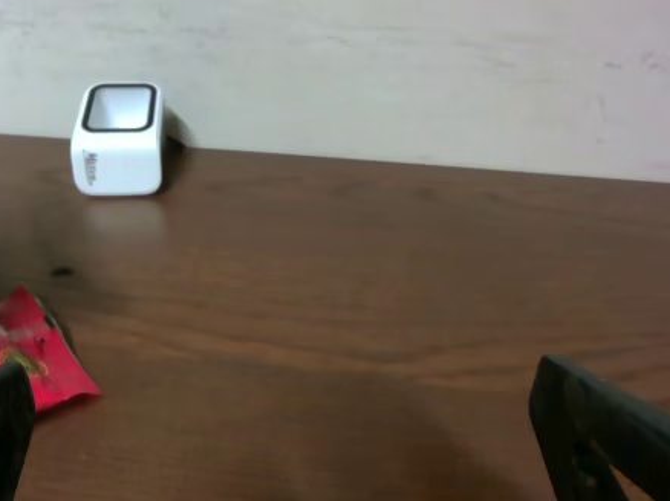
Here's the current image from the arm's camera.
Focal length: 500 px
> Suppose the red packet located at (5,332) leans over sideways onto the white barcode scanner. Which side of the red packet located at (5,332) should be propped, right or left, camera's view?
right
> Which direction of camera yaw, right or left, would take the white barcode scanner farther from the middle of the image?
right
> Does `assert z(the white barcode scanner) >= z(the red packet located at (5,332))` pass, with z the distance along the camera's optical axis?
yes
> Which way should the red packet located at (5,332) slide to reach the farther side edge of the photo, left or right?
right
